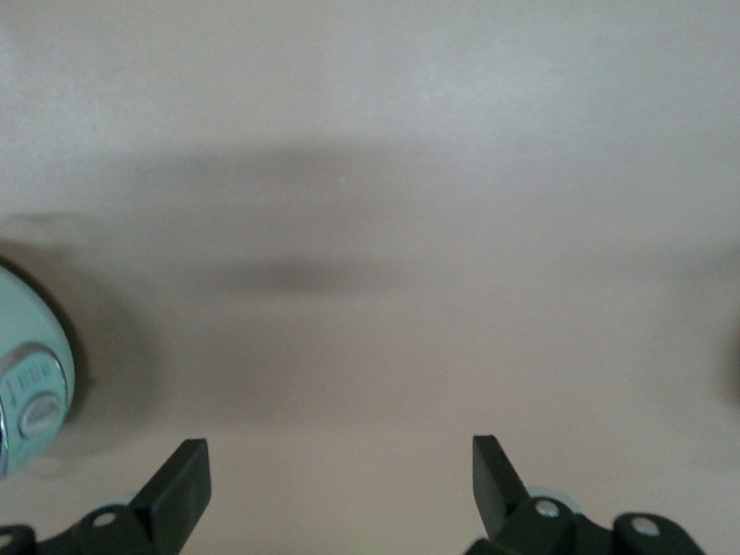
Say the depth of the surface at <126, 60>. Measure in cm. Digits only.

38.5

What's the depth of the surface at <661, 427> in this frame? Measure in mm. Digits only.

483

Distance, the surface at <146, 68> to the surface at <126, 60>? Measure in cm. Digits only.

1.8

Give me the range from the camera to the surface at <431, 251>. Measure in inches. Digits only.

16.9

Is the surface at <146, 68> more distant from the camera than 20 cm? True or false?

True

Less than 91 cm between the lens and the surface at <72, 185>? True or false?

True

